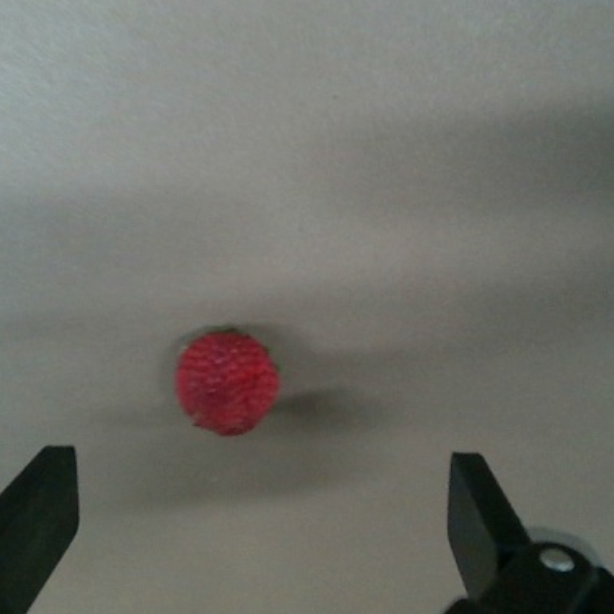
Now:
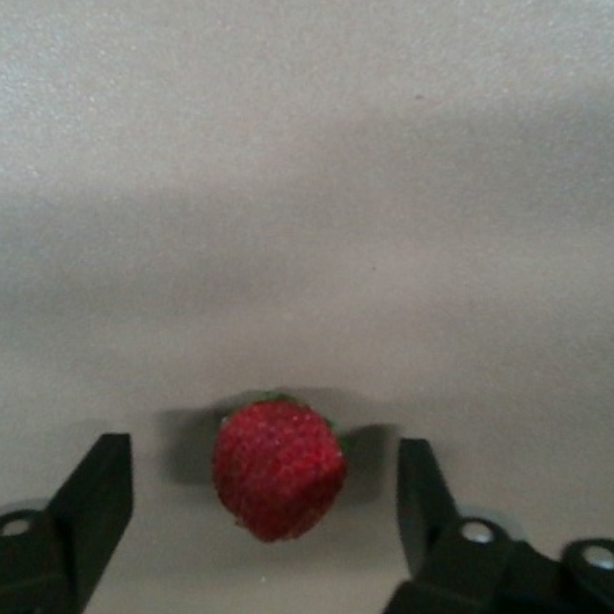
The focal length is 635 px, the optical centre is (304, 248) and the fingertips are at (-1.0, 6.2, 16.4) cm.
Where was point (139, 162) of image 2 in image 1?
[117, 146]
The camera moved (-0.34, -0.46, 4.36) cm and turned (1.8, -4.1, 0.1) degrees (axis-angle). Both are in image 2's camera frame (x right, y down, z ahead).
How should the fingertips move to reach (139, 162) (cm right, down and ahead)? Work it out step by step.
Match in image 1: (117, 146)
Lens distortion: small
Without the rotation = (117, 146) rotated by (-1.8, 4.1, -0.1) degrees = (166, 168)
Disparity in x = 166 - 139 = 27 px
Pixels from centre = 166 - 304 = -138 px
Depth = (focal length * move right - pixels from centre * move ahead) / disparity = (635 * (-0.34) - (-138) * 4.36) / 27 = (-215.9 - (-601.68)) / 27 = 385.78 / 27 = 14.3 cm
Right of the camera = (x - centre x) * depth / focal length = (139 - 304) * 14.3 / 635 = -3.7 cm
Down from the camera = (y - centre y) * depth / focal length = (162 - 248) * 14.3 / 635 = -1.9 cm
From the fingertips = (right, down, depth) - fingertips = (-3.7, -1.9, 14.3) - (-1.0, 6.2, 16.4) = (-2.7, -8.1, -2.1) cm
Is that point where the fingertips would close? no
